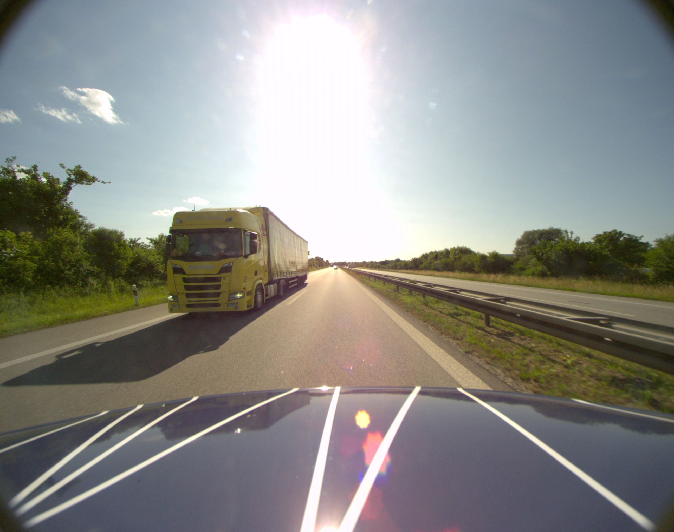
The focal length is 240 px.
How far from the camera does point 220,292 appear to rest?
7124mm

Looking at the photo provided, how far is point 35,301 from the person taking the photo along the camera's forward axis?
31.1 feet

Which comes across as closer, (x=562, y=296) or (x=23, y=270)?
(x=23, y=270)

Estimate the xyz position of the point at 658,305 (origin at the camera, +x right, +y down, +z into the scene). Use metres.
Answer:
(14.28, 1.64, 10.57)

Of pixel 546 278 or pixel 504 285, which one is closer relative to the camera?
pixel 504 285

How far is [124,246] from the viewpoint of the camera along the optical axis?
1438cm

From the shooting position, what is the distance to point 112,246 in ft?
44.6

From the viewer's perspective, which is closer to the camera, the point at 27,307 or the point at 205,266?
the point at 205,266

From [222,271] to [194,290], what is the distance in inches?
40.0

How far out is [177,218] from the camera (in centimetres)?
752

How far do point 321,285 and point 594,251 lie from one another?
1074 inches

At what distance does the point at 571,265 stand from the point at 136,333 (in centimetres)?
3608

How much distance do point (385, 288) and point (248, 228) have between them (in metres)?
9.69

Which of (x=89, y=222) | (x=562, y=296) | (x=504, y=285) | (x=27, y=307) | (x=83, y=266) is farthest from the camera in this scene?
(x=504, y=285)

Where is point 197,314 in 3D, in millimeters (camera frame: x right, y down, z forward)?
(-4299, 1390, 7229)

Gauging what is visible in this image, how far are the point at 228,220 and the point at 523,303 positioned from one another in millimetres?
12170

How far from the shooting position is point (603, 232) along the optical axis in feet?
198

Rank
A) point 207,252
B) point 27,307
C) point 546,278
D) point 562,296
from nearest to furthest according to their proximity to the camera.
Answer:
1. point 207,252
2. point 27,307
3. point 562,296
4. point 546,278

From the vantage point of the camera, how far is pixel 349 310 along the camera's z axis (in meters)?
8.99

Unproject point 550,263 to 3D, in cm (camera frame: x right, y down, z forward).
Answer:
(2431, -59, 2708)

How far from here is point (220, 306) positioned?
7.19 metres

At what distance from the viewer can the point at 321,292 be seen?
1451 cm

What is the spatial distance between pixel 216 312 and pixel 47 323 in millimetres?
5436
